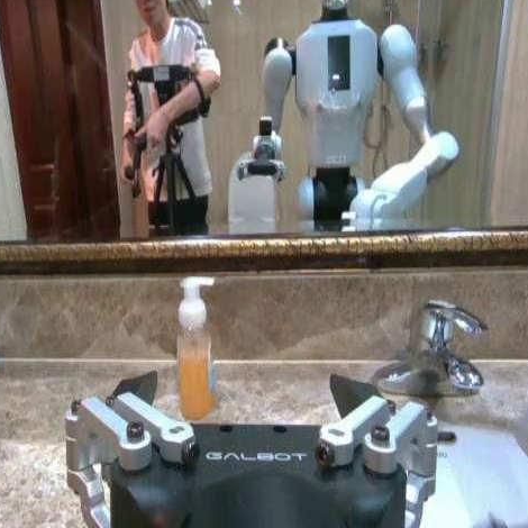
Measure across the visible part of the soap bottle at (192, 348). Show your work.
Physical span ~ 4.5 cm
Edge pixels: (177, 348), (209, 348)
Apparent span = 209 - 177 = 32 px
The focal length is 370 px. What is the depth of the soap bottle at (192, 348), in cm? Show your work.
Distance = focal length * physical span / apparent span = 370 * 4.5 / 32 = 52.0 cm
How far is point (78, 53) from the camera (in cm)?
177.1
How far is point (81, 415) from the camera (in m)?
0.146
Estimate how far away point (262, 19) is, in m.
2.564
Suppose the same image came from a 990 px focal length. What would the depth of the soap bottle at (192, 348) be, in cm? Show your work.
Distance = focal length * physical span / apparent span = 990 * 4.5 / 32 = 139.2 cm
